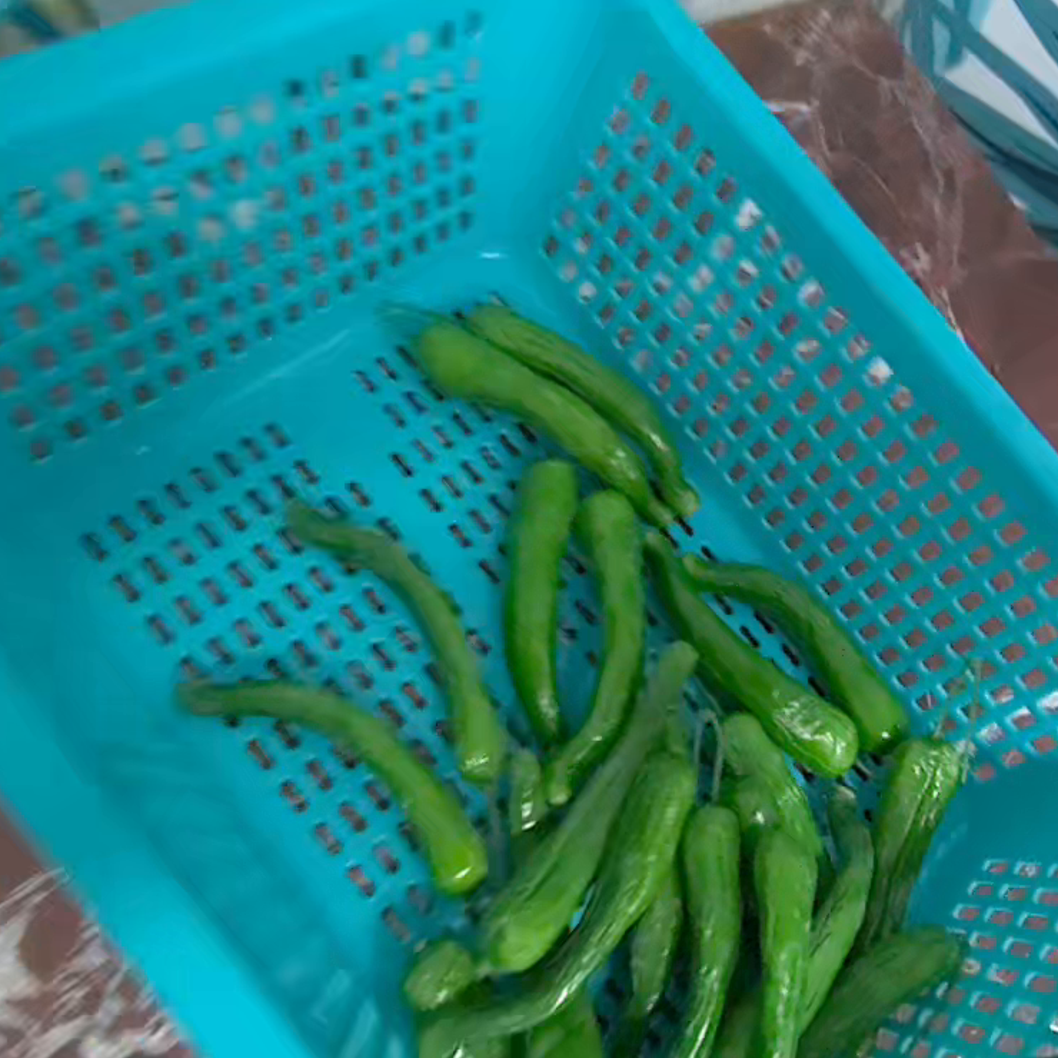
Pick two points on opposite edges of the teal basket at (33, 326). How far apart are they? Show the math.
Actual span ≈ 26.4 cm
Edges: (143, 973), (953, 333)
Apparent span = √((953 - 143)² + (973 - 333)²) = 1032 px
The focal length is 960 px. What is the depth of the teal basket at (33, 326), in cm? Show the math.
Depth = focal length · actual span / apparent span = 960 · 26.4 / 1032 = 24.6 cm
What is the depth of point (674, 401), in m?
0.364
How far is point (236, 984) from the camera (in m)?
0.175
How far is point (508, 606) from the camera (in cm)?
31.7
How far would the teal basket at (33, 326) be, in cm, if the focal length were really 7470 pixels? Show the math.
Depth = focal length · actual span / apparent span = 7470 · 26.4 / 1032 = 191.1 cm
